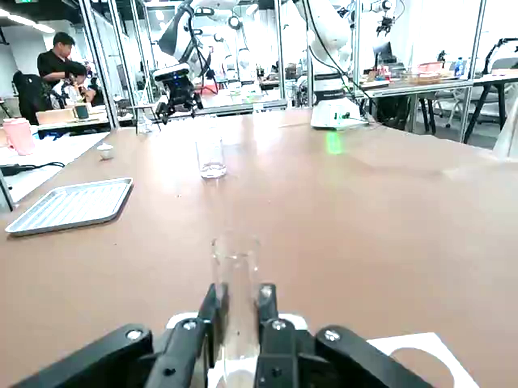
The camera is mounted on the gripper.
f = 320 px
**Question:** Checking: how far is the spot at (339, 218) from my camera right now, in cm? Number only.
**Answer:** 53.3

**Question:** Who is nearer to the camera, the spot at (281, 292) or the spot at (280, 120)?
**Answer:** spot at (281, 292)

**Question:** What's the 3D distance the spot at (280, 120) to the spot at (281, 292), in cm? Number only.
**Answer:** 129.7

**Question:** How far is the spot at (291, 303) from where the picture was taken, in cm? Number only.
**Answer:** 35.2

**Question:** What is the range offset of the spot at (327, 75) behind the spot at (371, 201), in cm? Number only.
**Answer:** 62.5

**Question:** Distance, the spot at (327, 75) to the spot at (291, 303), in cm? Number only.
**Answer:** 107.0

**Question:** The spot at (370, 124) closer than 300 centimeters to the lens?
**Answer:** yes

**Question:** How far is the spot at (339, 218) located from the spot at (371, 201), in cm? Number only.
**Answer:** 9.8

